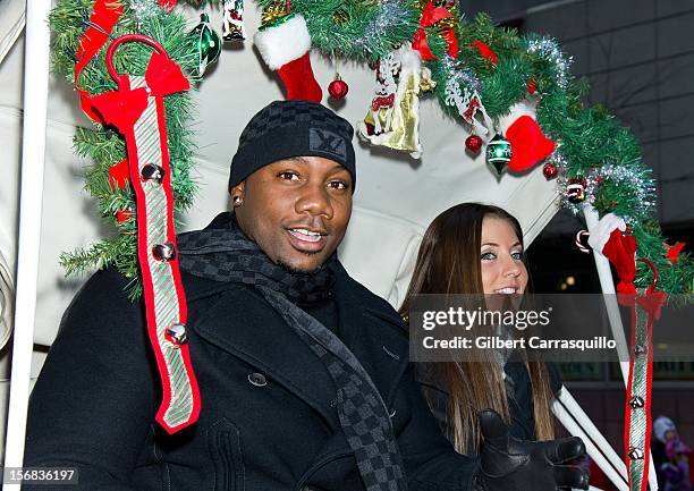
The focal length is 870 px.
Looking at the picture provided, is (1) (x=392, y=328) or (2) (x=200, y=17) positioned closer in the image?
(2) (x=200, y=17)

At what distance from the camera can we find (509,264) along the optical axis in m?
2.97

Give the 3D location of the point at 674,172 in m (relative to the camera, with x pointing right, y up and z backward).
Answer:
(3.34, 0.74, -8.94)

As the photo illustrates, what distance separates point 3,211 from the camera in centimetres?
217

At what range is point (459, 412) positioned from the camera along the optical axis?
2773mm

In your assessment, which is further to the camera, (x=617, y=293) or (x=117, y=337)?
(x=617, y=293)

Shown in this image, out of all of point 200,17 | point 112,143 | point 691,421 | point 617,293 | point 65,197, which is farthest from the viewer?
point 691,421

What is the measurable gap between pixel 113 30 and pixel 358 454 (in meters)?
1.06

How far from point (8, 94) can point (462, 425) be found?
5.38ft

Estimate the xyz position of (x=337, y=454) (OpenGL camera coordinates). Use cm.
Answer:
(-2, -48, -201)

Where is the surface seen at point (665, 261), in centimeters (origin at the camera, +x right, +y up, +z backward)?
(108, -5, -297)

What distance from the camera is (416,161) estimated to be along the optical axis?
10.2ft

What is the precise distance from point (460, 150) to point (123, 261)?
1.66 m

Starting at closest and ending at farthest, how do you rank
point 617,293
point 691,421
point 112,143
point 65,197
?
point 112,143 → point 65,197 → point 617,293 → point 691,421

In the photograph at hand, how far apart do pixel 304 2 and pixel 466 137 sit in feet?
3.44

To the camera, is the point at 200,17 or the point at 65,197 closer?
the point at 200,17

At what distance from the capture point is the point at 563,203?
10.7ft

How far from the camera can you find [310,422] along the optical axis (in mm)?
2057

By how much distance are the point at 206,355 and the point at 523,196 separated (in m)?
1.74

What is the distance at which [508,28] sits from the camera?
288 cm

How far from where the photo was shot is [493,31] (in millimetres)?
2791

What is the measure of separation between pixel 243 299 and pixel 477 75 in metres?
1.14

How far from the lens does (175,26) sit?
5.65ft
